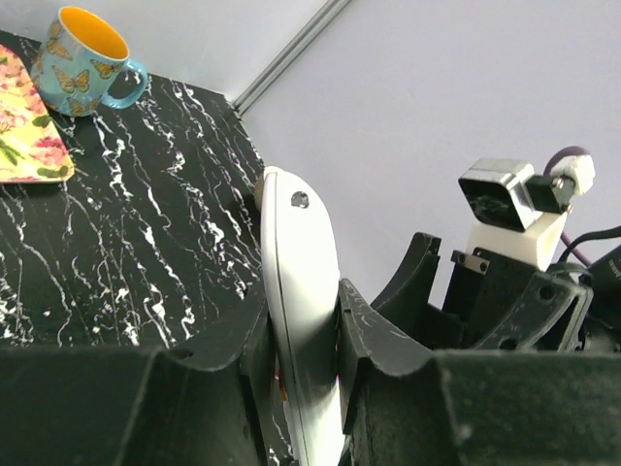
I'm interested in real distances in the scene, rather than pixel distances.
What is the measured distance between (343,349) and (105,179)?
1.723 feet

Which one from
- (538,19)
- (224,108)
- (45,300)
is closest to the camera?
(45,300)

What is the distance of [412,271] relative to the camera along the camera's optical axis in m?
0.270

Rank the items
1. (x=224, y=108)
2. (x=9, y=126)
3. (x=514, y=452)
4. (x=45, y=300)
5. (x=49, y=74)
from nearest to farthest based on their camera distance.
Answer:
(x=514, y=452), (x=45, y=300), (x=9, y=126), (x=49, y=74), (x=224, y=108)

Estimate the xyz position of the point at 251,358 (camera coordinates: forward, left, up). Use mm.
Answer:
(73, 12, -24)

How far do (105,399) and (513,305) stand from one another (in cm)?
23.4

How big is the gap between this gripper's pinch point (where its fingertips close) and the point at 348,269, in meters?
0.739

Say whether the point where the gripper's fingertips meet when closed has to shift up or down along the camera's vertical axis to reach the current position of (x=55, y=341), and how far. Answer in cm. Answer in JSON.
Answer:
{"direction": "down", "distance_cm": 8.3}

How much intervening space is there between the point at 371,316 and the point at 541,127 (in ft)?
2.384

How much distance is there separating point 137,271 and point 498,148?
651 mm

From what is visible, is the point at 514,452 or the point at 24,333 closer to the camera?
the point at 514,452

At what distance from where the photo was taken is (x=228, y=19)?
2.342ft

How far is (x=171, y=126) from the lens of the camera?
68.8 centimetres

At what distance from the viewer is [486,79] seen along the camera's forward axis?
703mm

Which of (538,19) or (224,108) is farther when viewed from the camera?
(224,108)

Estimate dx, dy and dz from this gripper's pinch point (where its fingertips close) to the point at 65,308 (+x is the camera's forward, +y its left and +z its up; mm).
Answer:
(239, 253, -55)

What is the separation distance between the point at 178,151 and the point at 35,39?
0.249 meters

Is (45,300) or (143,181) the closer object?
(45,300)

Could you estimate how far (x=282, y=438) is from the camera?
0.504 meters

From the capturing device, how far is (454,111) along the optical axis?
2.414ft

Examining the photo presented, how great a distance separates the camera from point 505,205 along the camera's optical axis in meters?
0.230

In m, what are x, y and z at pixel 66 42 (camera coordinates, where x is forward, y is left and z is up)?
(0.447, 0.294, 0.232)

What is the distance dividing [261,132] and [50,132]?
539 millimetres

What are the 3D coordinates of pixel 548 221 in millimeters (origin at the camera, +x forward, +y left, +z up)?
(228, -144, 9)

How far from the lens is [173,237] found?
1.803 ft

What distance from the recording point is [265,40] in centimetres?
82.0

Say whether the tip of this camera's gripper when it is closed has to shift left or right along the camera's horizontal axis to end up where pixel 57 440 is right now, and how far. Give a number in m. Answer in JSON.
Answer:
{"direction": "left", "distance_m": 0.018}
